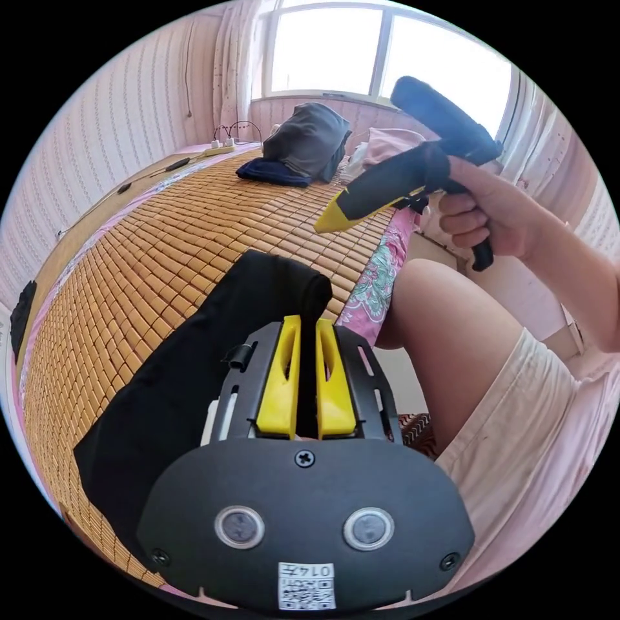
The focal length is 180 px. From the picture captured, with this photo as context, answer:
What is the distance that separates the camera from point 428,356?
0.227m

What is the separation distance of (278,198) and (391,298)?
35.9 cm

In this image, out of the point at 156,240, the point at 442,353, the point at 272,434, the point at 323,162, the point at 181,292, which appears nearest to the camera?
the point at 272,434

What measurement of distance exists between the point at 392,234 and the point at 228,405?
0.434 meters

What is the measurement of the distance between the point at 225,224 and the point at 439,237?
1616 millimetres

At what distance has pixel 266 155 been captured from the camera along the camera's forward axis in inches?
17.46

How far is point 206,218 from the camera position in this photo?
35.3 cm

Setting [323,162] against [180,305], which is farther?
[323,162]

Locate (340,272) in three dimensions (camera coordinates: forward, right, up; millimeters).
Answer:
(289, 46, 70)

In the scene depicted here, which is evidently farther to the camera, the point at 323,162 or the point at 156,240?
the point at 323,162

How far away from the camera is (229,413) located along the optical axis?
0.205 feet

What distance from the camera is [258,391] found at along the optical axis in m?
0.070

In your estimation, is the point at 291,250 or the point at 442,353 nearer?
the point at 442,353

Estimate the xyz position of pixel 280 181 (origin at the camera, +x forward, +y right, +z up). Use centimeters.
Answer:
(43.3, -8.9, 38.2)

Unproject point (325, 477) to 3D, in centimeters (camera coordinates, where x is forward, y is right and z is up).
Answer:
(4.0, 0.4, -4.7)

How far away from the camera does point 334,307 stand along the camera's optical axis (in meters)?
0.256

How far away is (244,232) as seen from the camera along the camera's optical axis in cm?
32.6

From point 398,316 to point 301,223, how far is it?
26.6 centimetres

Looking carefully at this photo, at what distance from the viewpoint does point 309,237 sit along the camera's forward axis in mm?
327

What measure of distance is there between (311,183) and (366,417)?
22.97 inches

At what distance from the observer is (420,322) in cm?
24.9

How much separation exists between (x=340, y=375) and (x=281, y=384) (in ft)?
0.088

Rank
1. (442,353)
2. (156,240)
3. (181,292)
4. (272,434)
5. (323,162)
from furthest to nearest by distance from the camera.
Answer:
(323,162)
(156,240)
(181,292)
(442,353)
(272,434)
